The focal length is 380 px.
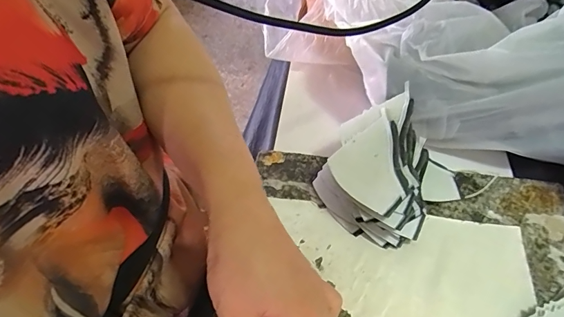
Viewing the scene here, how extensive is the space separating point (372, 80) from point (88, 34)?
252mm

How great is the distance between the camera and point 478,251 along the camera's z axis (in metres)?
0.323

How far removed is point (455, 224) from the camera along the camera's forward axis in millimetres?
341

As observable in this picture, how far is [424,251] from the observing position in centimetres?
32.5

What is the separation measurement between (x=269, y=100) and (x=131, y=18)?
0.344 metres

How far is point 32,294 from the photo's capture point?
0.255 metres

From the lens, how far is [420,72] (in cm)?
35.9

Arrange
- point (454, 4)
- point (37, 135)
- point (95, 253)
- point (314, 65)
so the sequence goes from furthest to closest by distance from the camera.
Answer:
point (314, 65), point (454, 4), point (95, 253), point (37, 135)

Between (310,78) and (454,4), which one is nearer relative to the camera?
(454,4)

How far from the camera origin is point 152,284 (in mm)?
347

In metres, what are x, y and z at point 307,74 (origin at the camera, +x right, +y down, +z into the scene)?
(0.035, -0.111, 0.513)

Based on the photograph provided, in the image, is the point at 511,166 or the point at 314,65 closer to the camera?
the point at 511,166

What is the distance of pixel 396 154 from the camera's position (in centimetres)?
33.3

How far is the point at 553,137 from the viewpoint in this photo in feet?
1.202

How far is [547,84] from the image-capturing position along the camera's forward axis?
337 mm

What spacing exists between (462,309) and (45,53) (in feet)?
1.082

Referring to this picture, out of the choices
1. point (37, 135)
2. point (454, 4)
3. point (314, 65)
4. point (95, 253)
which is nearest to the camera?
point (37, 135)

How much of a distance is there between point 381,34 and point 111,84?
0.253 meters

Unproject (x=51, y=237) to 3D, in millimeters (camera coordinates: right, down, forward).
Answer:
(-151, 52, 256)

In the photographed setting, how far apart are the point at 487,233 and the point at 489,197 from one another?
39mm

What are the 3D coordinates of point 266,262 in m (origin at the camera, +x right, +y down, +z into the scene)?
(-0.009, 0.064, 0.235)

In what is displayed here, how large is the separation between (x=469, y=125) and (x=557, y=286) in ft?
0.527

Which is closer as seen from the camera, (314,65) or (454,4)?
(454,4)
